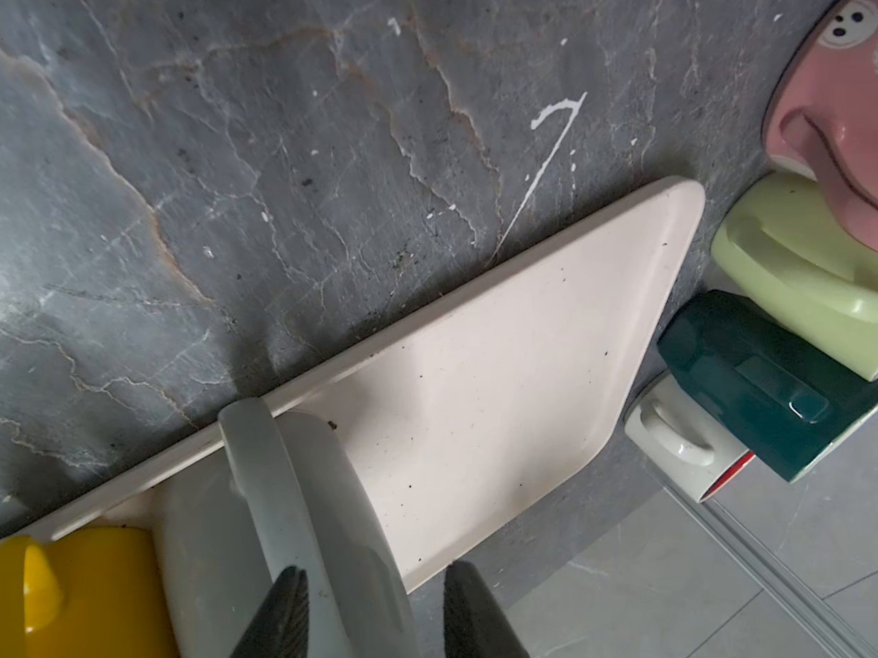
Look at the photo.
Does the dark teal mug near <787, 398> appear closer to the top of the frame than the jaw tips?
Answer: yes
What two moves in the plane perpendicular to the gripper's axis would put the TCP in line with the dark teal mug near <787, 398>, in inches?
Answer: right: 9.8 inches and down: 3.0 inches
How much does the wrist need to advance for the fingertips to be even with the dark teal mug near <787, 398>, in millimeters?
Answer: 171 millimeters
